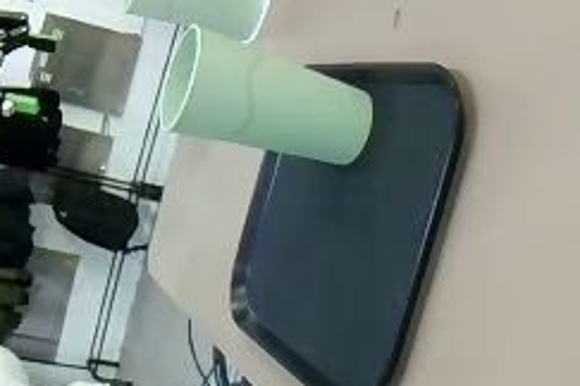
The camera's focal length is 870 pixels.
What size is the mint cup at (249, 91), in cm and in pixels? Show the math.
True size ≈ 17.1 cm
Opposite edges: (168, 76), (372, 116)
Apparent size = √((372 - 168)² + (116 - 76)²) = 208 px
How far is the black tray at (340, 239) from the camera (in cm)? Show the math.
True size ≈ 26.5 cm
Opposite edges: (297, 378), (389, 64)
Apparent size = √((389 - 297)² + (378 - 64)²) = 327 px
Distance from the camera = focal length · true size / apparent size = 870 · 26.5 / 327 = 70.5 cm
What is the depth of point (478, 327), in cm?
52.9
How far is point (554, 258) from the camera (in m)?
0.48
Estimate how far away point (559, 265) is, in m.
0.47
